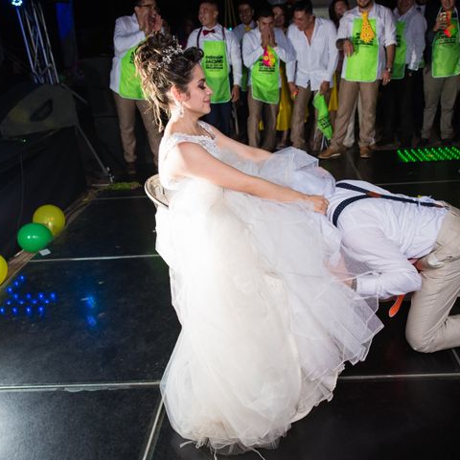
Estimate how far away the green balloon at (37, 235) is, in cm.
377.7
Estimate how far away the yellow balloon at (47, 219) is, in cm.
410.5
